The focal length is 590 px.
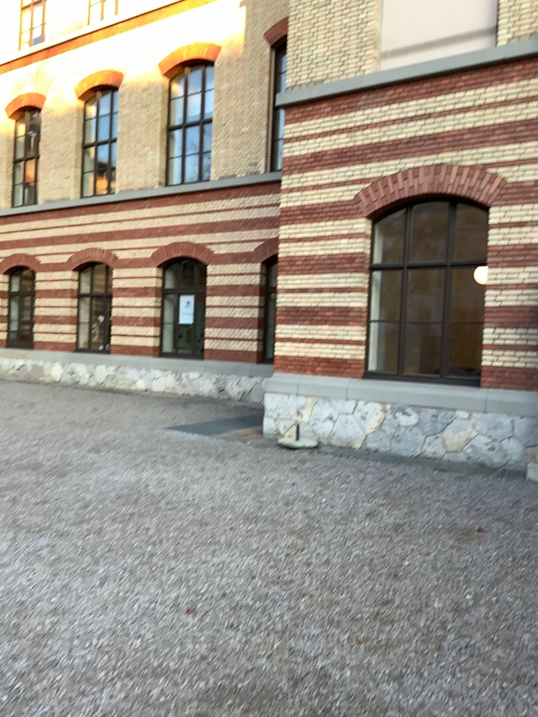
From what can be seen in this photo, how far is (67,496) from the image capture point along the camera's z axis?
489 cm

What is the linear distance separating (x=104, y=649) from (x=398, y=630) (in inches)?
61.1

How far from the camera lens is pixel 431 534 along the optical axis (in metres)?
4.52

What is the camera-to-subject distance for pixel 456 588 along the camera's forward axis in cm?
376

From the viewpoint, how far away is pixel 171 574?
3828 millimetres

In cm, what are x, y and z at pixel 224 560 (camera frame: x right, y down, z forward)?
(-30, 143, 407)

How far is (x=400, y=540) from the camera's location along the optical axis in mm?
4430

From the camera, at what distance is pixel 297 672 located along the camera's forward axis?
2.84 m

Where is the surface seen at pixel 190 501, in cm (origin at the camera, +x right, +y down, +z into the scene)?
(-65, 126, 497)

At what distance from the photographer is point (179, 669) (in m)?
2.83

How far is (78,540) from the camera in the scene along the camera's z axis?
13.8 feet

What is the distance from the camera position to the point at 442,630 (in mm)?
3244

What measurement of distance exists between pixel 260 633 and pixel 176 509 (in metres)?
1.79

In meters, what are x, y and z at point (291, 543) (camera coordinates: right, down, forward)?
(0.17, 1.41, 4.36)
